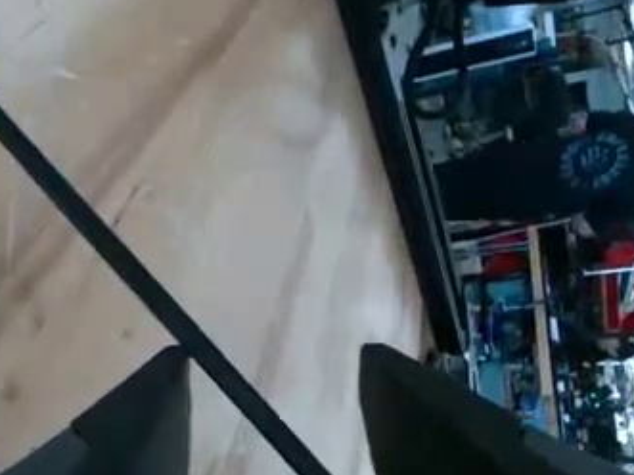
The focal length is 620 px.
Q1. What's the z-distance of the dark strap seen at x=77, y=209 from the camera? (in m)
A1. 0.135 m

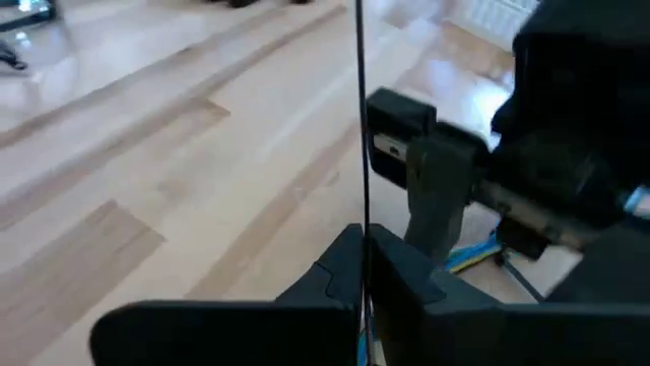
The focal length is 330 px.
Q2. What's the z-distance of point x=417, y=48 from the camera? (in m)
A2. 0.369 m

